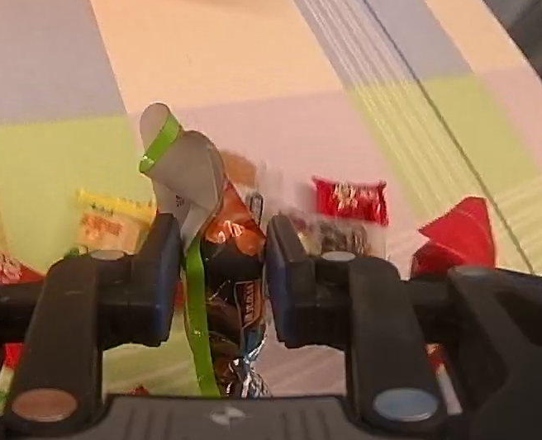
Question: Next, the distance between the spot at pixel (10, 30) and the spot at pixel (290, 390).
A. 0.210 metres
B. 0.857 metres
C. 0.424 metres
D. 1.731 metres
Answer: A

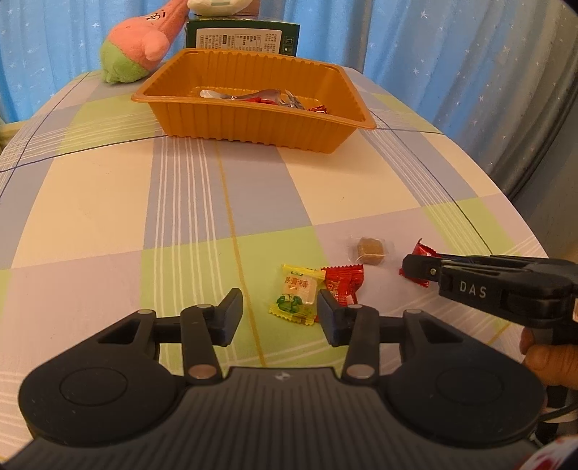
Question: Next, the distance between the spot at pixel (428, 118) and the spot at pixel (210, 8).
A. 4.234 metres
B. 1.499 metres
C. 2.520 metres
D. 0.892 metres
Answer: D

